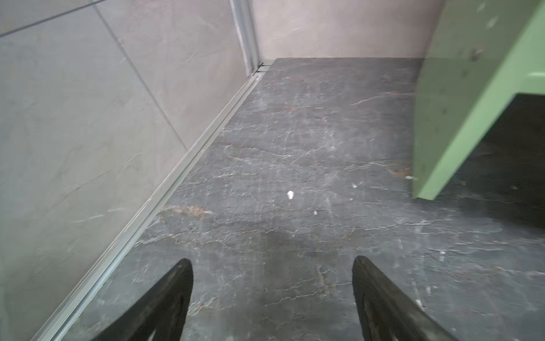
Depth check: which is nearer the camera, the point at <365, 319> or the dark stone floor @ <295, 147>? -> point at <365, 319>
what is distance of the point at <323, 74> to the camera
Measure in millimetres. -> 379
What distance separates the point at <191, 272> from the dark stone floor @ <295, 147>? Measure in millimetres. -> 199
Estimate the camera's range to the point at <191, 272>. Measure in millimetres. -> 100
I'd like to know which is nearer the camera: the point at <448, 209> or the point at <339, 36>. -> point at <448, 209>
